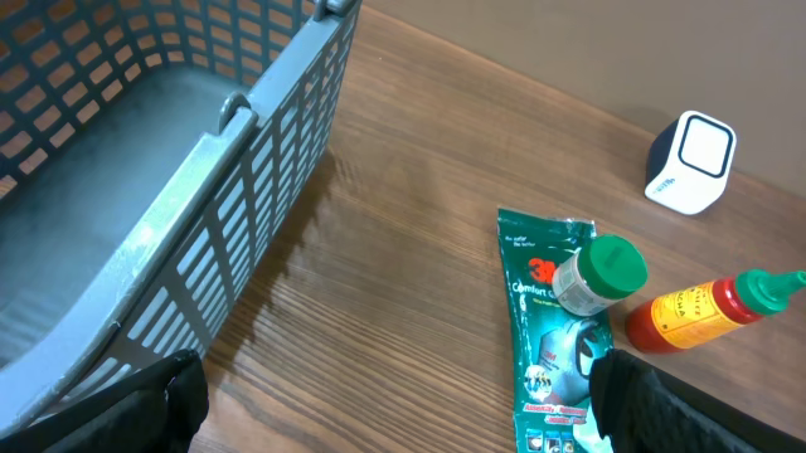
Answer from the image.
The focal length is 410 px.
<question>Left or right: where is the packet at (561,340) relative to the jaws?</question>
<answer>right</answer>
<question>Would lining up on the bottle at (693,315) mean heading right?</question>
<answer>yes</answer>
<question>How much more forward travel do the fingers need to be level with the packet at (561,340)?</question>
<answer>27.9 cm</answer>
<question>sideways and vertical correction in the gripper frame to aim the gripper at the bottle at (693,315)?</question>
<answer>29.0 cm right, 18.6 cm down</answer>
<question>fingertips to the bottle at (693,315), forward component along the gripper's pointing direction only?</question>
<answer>25.7 cm</answer>
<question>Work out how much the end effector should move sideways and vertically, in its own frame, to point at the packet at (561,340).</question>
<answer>17.2 cm right, 23.8 cm down</answer>
